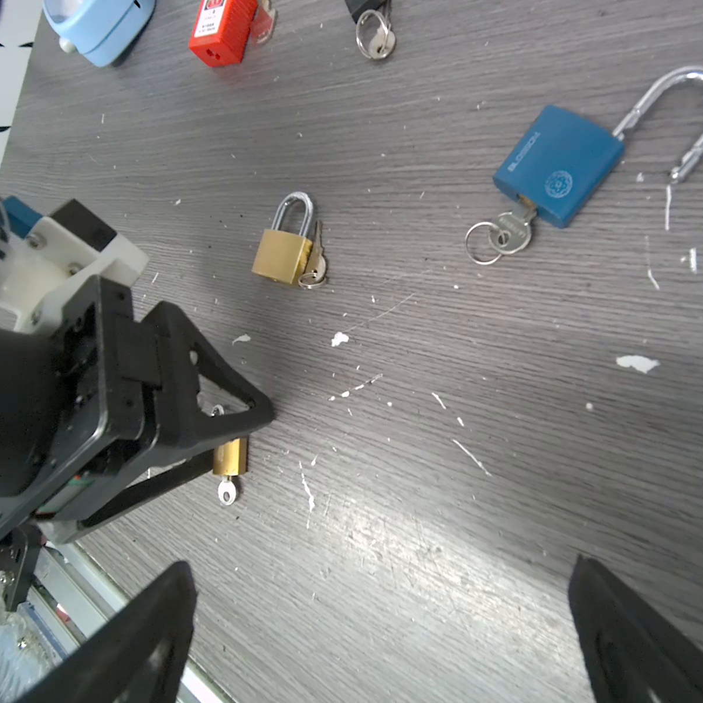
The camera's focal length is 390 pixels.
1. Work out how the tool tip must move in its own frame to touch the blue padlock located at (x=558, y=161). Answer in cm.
The fingertips will meet the blue padlock located at (x=558, y=161) after a gripper-frame move of 7.1 centimeters right, 8.1 centimeters up and 11.2 centimeters forward.
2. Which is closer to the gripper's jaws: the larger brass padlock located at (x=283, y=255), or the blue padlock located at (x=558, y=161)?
From the fingertips, the nearer of the larger brass padlock located at (x=283, y=255) and the blue padlock located at (x=558, y=161) is the blue padlock.
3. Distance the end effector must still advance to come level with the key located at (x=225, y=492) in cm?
The key located at (x=225, y=492) lies ahead of the gripper tips, along the gripper axis, by 11.5 centimeters.
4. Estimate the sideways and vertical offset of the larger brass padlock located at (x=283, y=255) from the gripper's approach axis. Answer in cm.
To center the larger brass padlock located at (x=283, y=255) on the tool axis, the gripper moves 5.8 centimeters left and 3.2 centimeters up.
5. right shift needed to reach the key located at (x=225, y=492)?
no
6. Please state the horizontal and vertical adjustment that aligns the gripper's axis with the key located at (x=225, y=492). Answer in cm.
The sideways and vertical offset from the gripper's axis to the key located at (x=225, y=492) is 9.4 centimeters left and 8.7 centimeters down.
